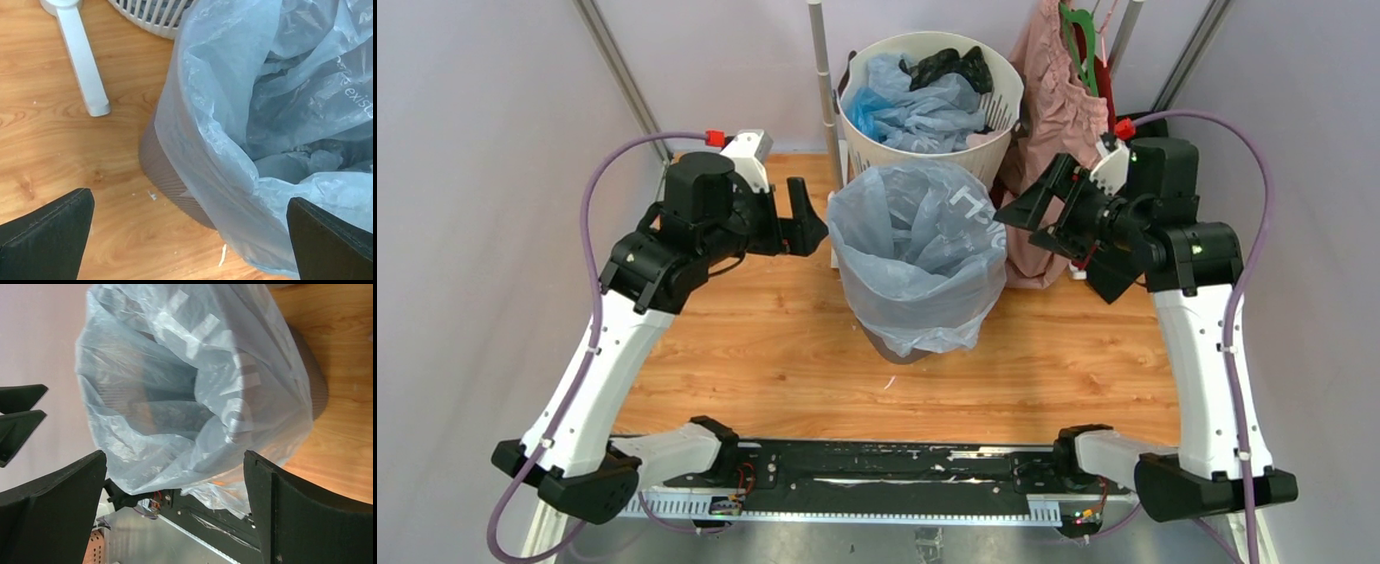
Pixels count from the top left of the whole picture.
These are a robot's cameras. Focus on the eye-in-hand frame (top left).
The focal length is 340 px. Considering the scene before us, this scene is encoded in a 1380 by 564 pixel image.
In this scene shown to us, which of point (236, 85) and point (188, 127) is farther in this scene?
point (236, 85)

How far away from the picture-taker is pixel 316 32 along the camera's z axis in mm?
280

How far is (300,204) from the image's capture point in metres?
0.13

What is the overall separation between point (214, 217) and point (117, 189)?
226 mm

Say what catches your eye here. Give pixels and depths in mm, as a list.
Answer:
- pale blue trash bag [353, 83]: 318 mm

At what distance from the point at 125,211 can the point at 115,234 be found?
1.35 inches

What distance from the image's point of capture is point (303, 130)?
342 millimetres

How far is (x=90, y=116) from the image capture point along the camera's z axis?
1.580ft

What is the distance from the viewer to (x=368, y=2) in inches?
10.29

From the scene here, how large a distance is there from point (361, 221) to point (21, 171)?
0.40 m

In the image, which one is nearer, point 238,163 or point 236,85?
point 238,163

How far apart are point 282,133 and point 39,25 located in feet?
1.21

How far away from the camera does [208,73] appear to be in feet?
0.68

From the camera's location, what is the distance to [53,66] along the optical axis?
481 mm

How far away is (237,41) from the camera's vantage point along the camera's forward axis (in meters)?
0.22

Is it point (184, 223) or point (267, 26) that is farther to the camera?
point (184, 223)

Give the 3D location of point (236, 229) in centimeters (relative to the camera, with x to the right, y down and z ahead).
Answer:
(4.0, 7.1, 26.5)

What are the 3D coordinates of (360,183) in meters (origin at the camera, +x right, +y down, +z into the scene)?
(0.127, 0.032, 0.243)
